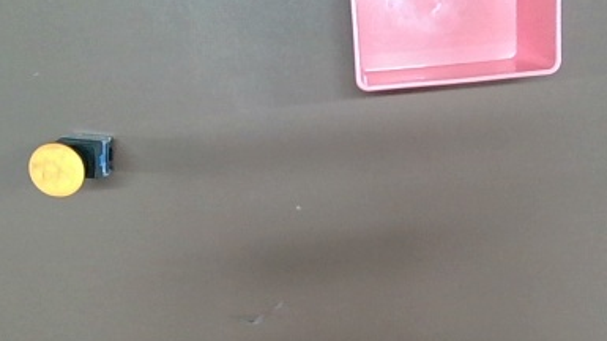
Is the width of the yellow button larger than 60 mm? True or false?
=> False.
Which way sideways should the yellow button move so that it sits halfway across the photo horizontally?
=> Right.
